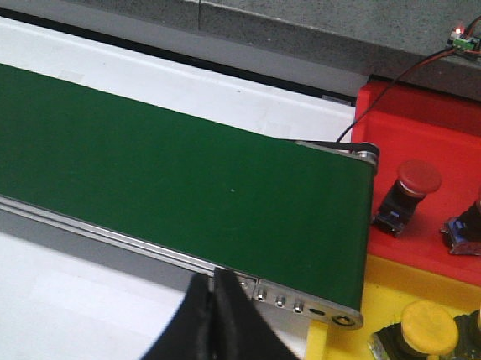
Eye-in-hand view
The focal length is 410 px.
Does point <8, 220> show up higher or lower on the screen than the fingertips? Point <8, 220> is higher in the frame.
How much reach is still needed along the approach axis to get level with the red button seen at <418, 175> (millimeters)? Close to 253 millimeters.
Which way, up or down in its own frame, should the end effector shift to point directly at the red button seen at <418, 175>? The gripper should go down.
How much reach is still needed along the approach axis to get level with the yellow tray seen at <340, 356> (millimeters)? Close to 179 millimeters.
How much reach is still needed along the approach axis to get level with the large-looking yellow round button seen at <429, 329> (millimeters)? Close to 137 millimeters.
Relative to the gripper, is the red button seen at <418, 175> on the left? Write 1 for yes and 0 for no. 0
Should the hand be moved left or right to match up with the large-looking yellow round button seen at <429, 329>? Should be right.
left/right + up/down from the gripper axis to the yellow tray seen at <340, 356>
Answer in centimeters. It's 10.4 centimeters right and 17.8 centimeters down.
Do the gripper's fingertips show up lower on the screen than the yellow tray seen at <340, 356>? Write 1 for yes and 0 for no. 0.
